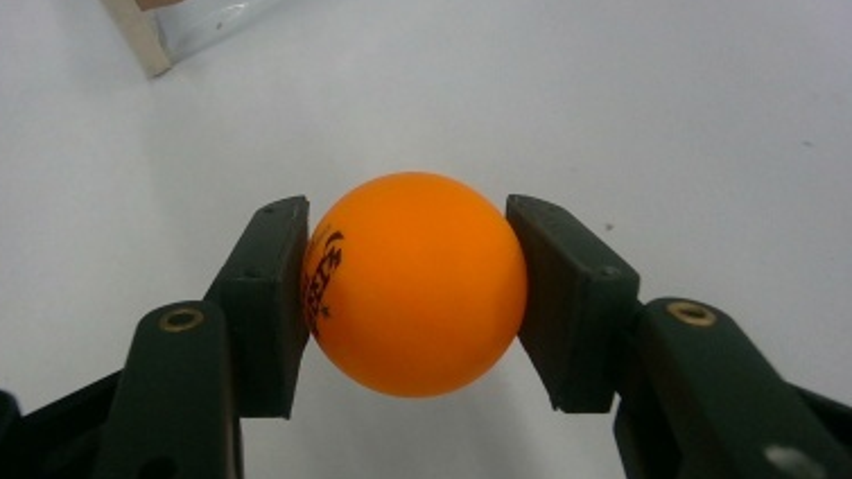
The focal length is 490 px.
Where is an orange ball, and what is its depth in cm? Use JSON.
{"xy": [412, 301], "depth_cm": 8.2}
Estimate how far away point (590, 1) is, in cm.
17.7
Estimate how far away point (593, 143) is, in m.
0.17
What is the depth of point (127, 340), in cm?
17.5
